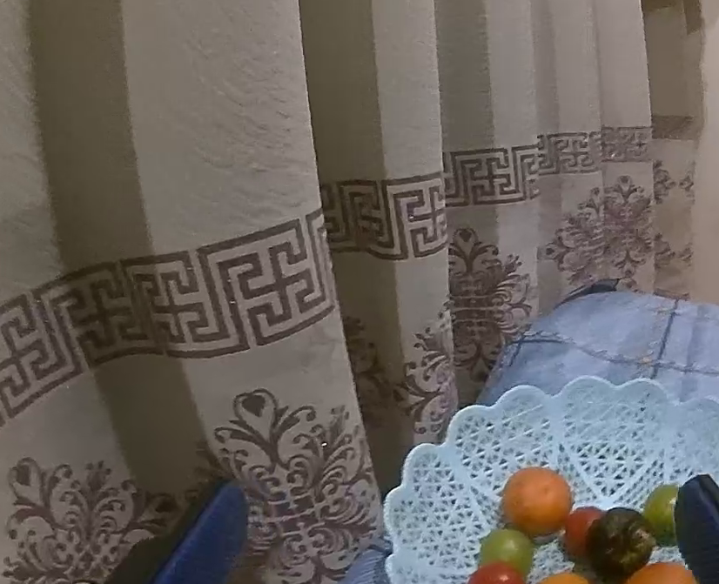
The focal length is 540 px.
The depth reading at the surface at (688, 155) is 92.3 centimetres.
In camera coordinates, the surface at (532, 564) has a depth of 23.4 centimetres.
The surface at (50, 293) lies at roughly 23.1 centimetres from the camera.
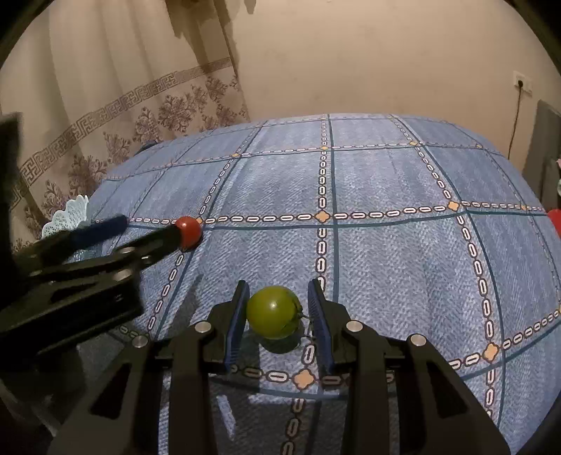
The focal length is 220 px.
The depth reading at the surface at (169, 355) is 6.2 centimetres.
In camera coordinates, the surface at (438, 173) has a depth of 17.8 centimetres.
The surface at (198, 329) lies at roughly 7.4 centimetres from the camera.
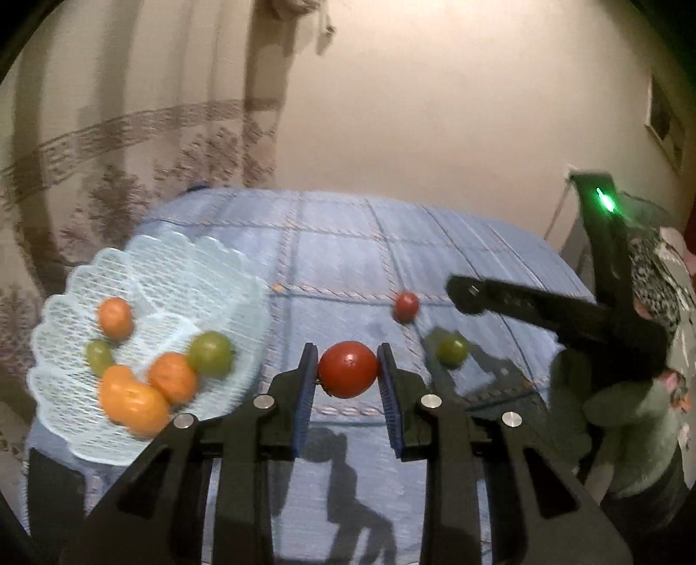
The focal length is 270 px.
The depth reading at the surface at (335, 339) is 23.2 centimetres.
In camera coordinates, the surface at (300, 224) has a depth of 36.9 centimetres.
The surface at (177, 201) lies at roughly 38.1 centimetres from the camera.
